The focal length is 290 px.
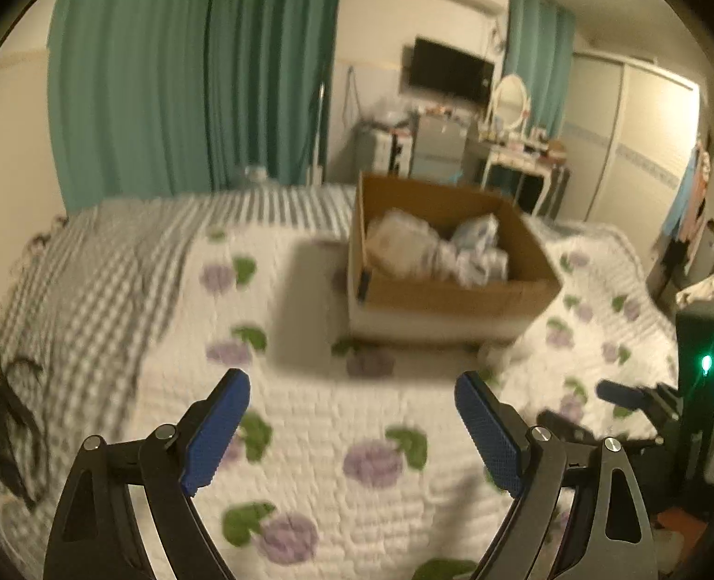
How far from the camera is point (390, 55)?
155.8 cm

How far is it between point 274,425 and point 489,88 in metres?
2.607

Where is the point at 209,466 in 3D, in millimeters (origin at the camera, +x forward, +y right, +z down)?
(66, -44, 53)

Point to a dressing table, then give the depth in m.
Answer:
(519, 155), 1.803 m

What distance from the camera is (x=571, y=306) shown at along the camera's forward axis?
1.238 feet

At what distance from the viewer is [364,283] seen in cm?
22.3

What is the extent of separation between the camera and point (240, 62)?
139.8 cm

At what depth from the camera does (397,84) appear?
5.609 feet

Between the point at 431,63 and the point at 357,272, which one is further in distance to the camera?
the point at 431,63

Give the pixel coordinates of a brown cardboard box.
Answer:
(450, 295)

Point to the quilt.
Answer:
(329, 430)

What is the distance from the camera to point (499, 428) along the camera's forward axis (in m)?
0.072

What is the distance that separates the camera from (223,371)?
0.236 metres

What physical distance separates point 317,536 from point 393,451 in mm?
92

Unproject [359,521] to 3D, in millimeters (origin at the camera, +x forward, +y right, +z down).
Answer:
(156, 3, 165)

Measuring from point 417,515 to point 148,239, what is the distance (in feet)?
1.489

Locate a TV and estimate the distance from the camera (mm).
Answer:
(450, 75), 1651 mm

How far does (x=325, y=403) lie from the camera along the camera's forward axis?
0.768 ft

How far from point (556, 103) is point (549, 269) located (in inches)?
114.59

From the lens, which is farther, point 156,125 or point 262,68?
point 262,68

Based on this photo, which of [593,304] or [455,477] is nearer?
[455,477]

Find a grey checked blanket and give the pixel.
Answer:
(96,272)
